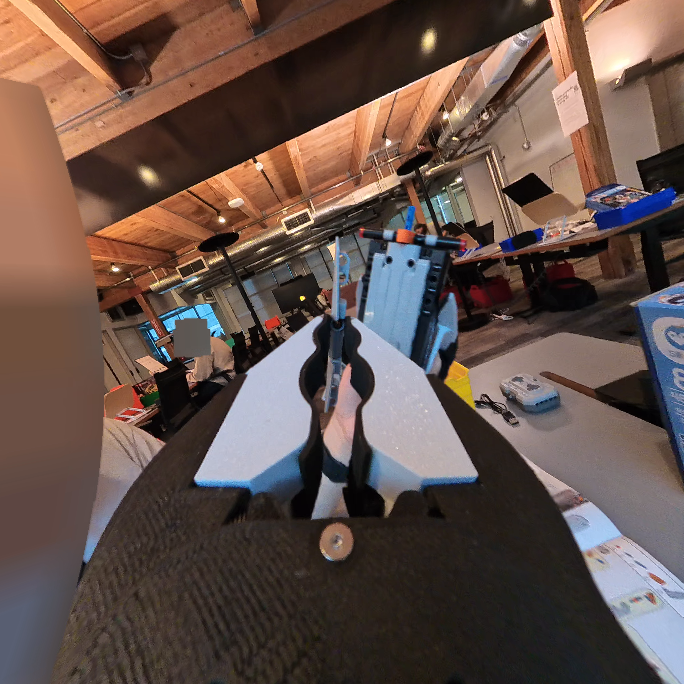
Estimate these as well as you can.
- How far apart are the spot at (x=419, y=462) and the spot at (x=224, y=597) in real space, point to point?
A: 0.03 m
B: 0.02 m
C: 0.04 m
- C
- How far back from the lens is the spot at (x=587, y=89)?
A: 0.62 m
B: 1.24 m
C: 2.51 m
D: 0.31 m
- C
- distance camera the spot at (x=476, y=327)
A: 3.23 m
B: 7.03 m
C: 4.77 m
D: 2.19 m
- A
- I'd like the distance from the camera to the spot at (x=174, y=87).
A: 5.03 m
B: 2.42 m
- B
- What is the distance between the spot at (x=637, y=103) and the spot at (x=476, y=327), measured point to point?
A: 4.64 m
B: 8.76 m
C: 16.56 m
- A
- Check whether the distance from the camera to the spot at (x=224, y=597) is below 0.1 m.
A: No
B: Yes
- B
